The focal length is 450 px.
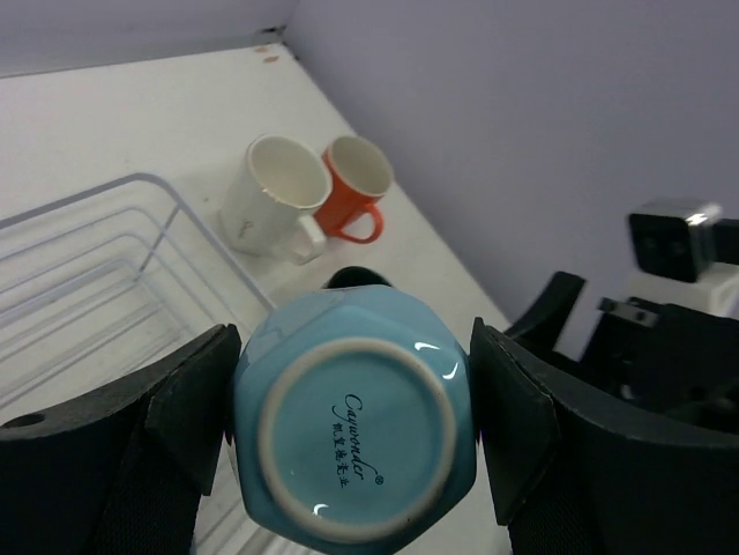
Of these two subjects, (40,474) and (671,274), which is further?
(671,274)

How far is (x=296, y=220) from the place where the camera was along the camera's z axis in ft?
1.362

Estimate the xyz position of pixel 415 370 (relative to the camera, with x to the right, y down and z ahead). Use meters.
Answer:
(0.009, 0.022, 0.110)

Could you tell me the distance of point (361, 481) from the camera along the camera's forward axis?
10.7 centimetres

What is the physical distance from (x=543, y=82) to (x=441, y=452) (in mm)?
569

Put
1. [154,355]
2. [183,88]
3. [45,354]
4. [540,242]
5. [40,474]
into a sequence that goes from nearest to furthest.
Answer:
[40,474] < [45,354] < [154,355] < [183,88] < [540,242]

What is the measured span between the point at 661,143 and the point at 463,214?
0.899 ft

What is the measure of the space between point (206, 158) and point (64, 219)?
0.165 meters

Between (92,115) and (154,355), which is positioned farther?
(92,115)

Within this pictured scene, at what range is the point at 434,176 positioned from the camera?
700mm

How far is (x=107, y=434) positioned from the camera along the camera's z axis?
0.075 meters

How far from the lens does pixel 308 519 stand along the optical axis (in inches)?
4.08

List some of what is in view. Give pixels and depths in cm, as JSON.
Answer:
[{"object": "white mug", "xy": [274, 200], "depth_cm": 39.2}]

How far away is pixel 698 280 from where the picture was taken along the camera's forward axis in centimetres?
23.8

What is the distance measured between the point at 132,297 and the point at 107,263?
0.038 meters

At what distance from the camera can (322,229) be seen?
0.534m

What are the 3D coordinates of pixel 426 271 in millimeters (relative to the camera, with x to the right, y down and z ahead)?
(70, -14, 632)

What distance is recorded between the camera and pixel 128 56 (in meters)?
0.528
